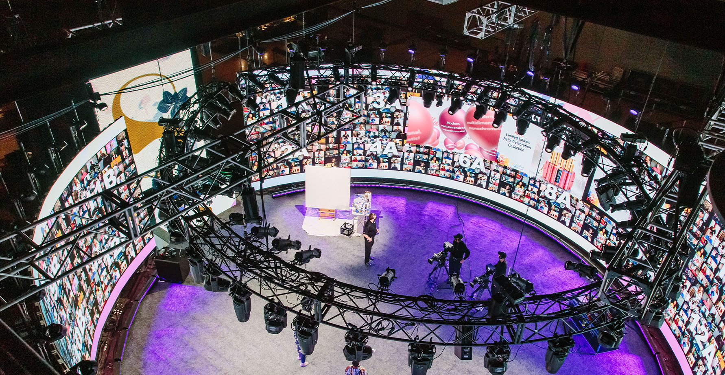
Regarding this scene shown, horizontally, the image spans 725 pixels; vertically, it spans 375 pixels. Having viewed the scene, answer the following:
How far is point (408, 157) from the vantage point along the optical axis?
1544 cm

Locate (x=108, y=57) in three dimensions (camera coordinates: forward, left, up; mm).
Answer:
(7305, 3657, 1874)

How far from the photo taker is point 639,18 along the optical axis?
22.9 feet

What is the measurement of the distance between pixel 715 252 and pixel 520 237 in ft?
13.7

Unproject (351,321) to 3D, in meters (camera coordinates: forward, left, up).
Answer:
(11.10, 0.24, -2.92)

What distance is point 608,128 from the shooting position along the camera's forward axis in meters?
11.4

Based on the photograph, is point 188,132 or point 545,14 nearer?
point 188,132

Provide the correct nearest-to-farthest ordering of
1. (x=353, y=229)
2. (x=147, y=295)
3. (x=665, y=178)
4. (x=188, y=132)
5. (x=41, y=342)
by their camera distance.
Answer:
(x=41, y=342) → (x=665, y=178) → (x=188, y=132) → (x=147, y=295) → (x=353, y=229)

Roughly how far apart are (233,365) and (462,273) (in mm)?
5822

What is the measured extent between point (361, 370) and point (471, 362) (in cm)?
241

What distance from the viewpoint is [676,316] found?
10.0 m

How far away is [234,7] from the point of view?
8.43 metres

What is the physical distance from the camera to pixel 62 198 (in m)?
8.98

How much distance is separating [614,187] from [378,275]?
5.11 metres

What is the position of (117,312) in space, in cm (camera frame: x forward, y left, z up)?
(1085, 524, -267)

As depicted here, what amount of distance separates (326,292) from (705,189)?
557 centimetres

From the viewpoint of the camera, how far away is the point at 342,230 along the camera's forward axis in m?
13.7

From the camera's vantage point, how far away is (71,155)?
363 inches

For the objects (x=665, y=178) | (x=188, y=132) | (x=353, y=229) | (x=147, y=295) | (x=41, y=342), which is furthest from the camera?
(x=353, y=229)

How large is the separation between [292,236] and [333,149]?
126 inches

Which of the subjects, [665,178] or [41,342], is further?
[665,178]

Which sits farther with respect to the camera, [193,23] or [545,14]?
[545,14]

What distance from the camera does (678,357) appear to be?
9.98m
